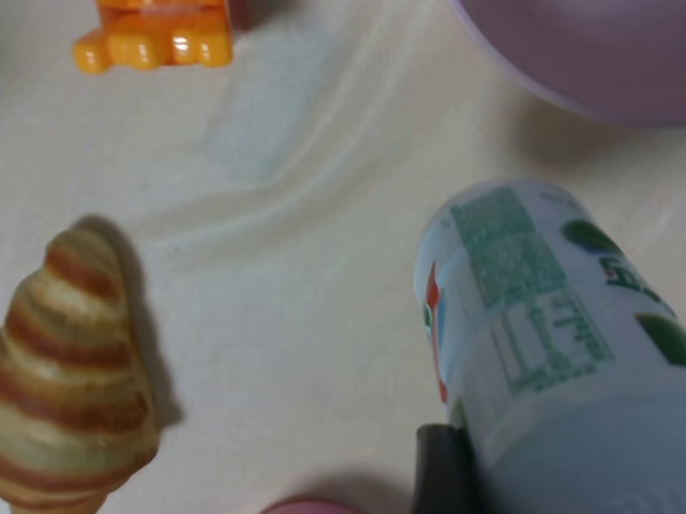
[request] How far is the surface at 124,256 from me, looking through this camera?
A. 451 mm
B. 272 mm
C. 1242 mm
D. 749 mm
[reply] B
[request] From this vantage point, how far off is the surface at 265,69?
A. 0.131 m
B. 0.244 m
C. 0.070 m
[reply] B
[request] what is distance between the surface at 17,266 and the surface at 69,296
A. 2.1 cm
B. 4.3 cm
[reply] B
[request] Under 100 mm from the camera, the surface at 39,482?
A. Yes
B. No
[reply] B
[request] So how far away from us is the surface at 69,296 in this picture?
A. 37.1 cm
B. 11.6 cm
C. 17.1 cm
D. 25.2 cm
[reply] D
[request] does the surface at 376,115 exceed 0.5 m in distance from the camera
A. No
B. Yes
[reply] A
